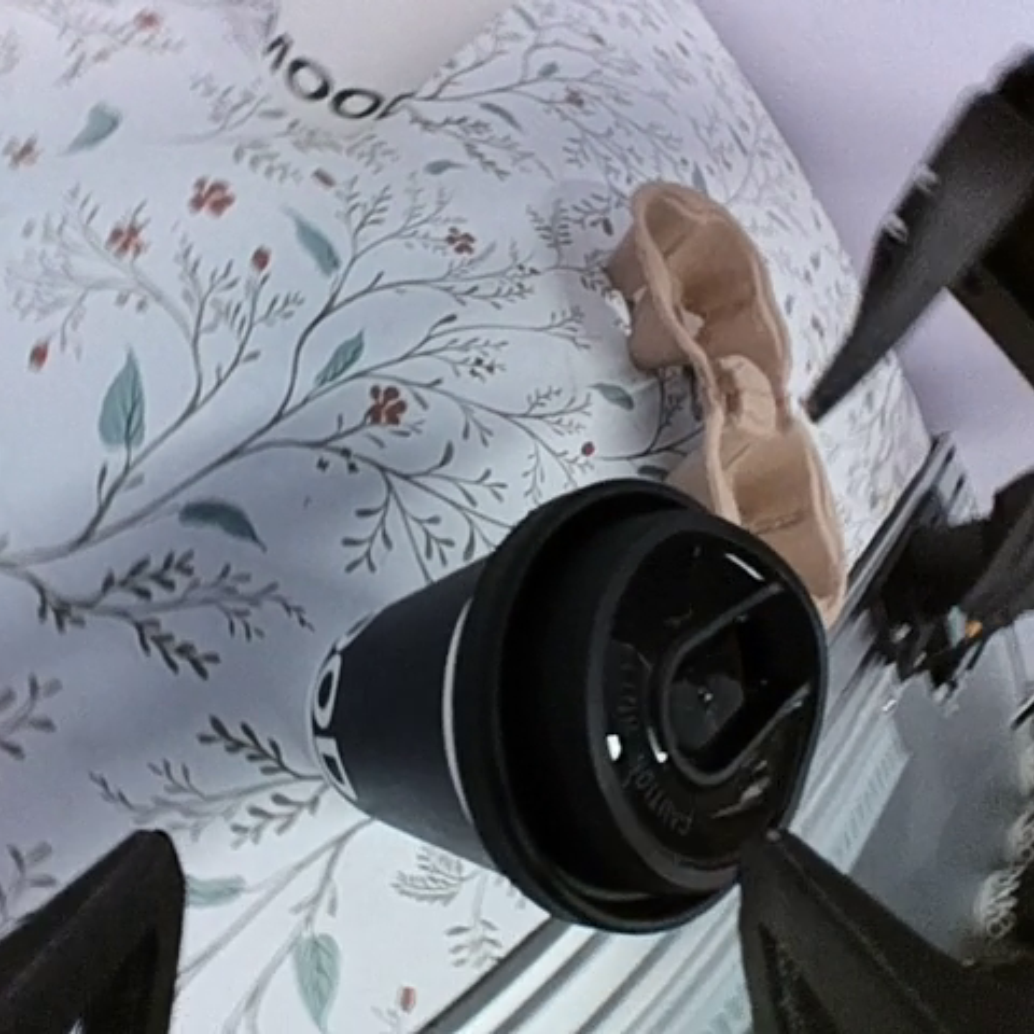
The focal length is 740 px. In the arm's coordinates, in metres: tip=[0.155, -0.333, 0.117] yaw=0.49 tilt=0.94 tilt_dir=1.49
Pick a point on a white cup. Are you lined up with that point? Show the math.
White cup: at (343, 59)
Going straight down, the gripper lands at: (215, 799)
Error right in the image ≈ 0.003 m
Error up in the image ≈ 0.237 m
Image right, in the arm's axes = (cos(yaw), sin(yaw)) = (cos(0.49), sin(0.49)) = (0.882, 0.471)
Image up, in the arm's axes = (-sin(yaw), cos(yaw)) = (-0.471, 0.882)
Move = error right × image right + error up × image up = 0.003 × (0.882, 0.471) + 0.237 × (-0.471, 0.882) = (-0.109, 0.210) m
New position = tip + move = (0.155, -0.333) + (-0.109, 0.210) = (0.046, -0.123) m
Length of the move = √((-0.109)² + 0.210²) = 0.237 m
Lined up (within 0.02 m)? 0.237 ≥ 0.02, so no
